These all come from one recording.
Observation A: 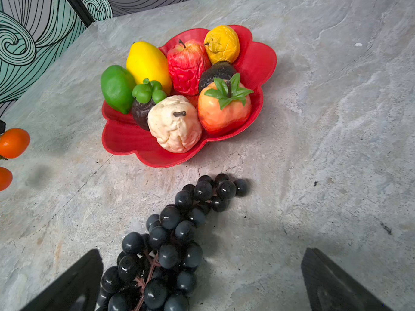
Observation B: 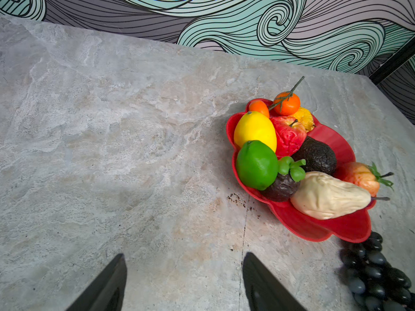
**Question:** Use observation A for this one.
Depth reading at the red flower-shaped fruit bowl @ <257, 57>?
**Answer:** 10.6 in

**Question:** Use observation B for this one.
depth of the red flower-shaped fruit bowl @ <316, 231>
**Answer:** 9.1 in

